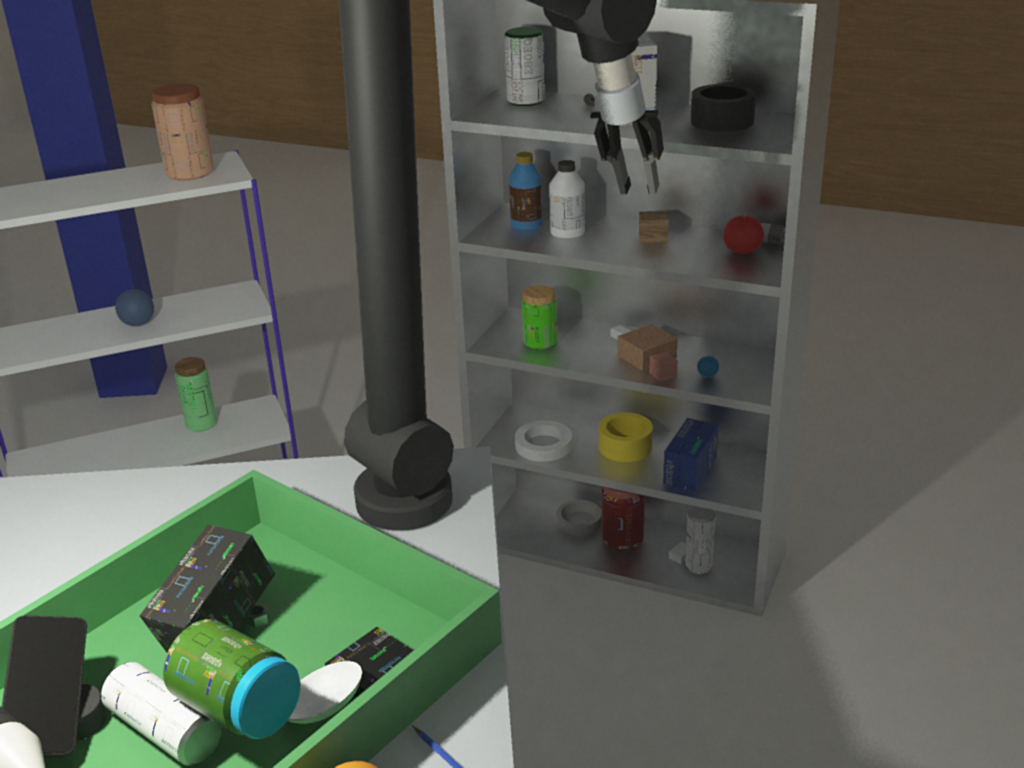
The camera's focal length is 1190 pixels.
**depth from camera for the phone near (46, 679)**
The camera sees the phone near (46, 679) at a depth of 4.0 ft.

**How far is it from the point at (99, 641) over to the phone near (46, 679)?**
The point at (99, 641) and the phone near (46, 679) are 0.4 ft apart.

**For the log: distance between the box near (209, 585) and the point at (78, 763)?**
A straight line from the box near (209, 585) to the point at (78, 763) would be 0.7 ft long.

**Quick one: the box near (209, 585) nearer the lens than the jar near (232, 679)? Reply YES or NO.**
NO

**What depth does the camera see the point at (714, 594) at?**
The range from the camera to the point at (714, 594) is 7.5 ft.

